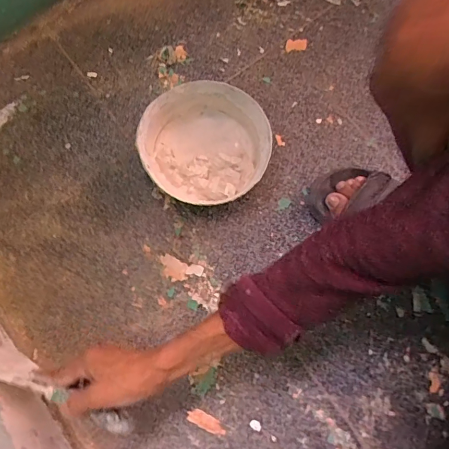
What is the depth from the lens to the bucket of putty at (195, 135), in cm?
60.4
